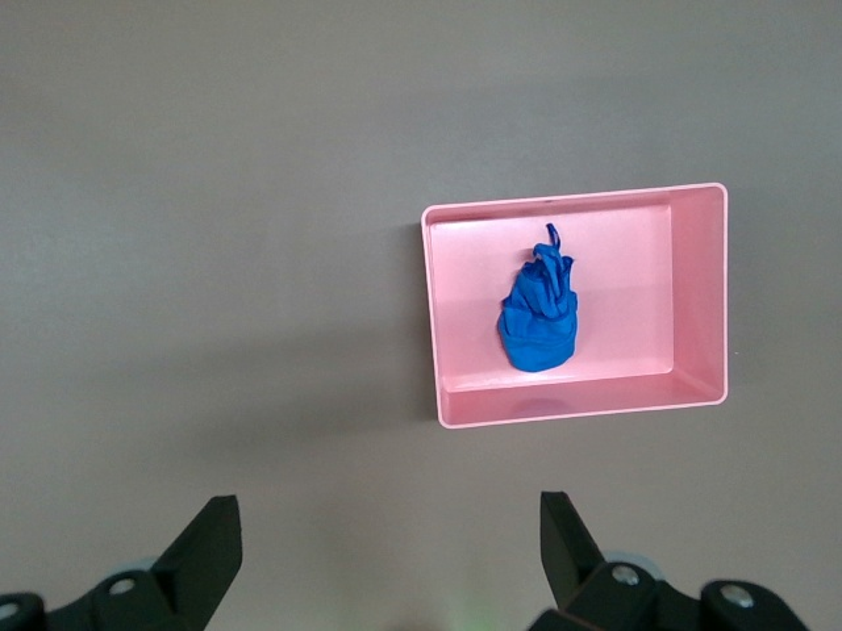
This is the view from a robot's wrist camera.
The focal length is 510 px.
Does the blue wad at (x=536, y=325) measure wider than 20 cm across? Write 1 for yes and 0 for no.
0
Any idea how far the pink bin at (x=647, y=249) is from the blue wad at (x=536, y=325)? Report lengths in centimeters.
17.1 cm
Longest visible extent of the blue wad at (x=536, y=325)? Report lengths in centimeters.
15.6 cm
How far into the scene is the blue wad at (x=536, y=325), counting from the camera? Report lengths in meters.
0.614 m
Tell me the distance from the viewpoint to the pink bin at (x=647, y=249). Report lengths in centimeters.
62.8 cm
